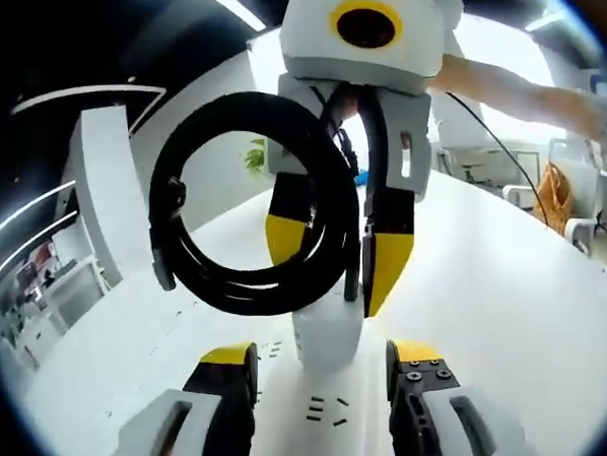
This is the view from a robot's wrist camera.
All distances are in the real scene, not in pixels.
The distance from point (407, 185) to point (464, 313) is 14 cm.
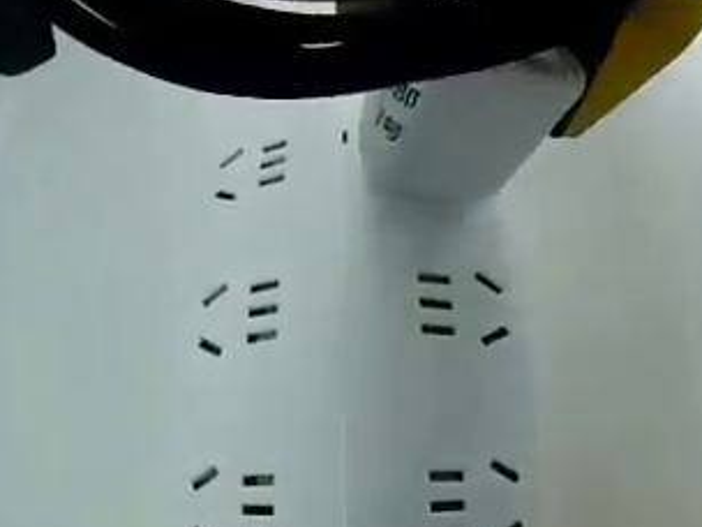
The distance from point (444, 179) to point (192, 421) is 9 cm.
